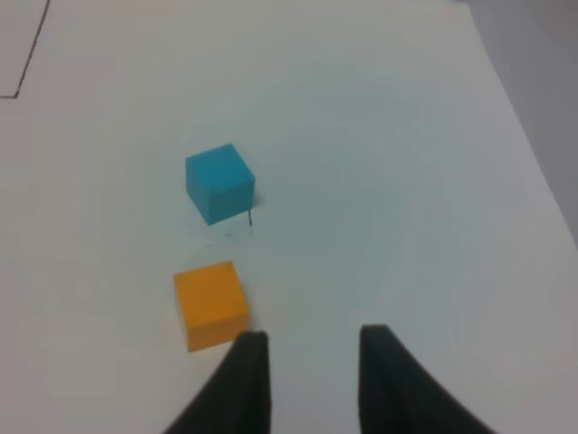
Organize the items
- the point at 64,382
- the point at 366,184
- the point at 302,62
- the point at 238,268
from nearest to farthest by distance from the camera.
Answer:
the point at 64,382 < the point at 238,268 < the point at 366,184 < the point at 302,62

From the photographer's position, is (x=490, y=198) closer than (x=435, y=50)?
Yes

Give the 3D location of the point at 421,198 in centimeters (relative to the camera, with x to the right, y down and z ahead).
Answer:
(11.8, -1.9, 47.8)

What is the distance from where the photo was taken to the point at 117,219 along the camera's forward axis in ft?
1.41

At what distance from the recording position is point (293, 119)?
1.718ft

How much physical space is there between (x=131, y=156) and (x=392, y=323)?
10.18 inches

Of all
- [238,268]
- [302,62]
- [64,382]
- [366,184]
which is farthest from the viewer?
[302,62]

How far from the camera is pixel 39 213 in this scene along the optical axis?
0.42 metres

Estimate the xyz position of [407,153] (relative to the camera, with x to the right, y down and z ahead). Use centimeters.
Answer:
(11.3, -6.3, 51.1)

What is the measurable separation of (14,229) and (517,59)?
1.655ft

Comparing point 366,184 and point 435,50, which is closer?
point 366,184

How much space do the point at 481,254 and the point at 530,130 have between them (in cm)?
17.1

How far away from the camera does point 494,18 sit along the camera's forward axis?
62.3 cm

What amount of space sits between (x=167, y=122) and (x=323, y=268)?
0.670ft

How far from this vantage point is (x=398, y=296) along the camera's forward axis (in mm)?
413

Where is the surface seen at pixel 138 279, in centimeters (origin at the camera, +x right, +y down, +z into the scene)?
(-10.8, 4.3, 39.8)

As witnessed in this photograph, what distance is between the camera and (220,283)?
1.185 feet

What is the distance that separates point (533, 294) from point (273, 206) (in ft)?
0.71

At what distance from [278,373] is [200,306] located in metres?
0.07

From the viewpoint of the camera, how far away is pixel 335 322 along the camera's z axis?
15.50 inches

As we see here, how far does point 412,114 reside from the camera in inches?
21.49

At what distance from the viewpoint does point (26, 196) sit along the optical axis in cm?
43.3

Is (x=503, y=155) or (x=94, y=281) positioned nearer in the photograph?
(x=94, y=281)
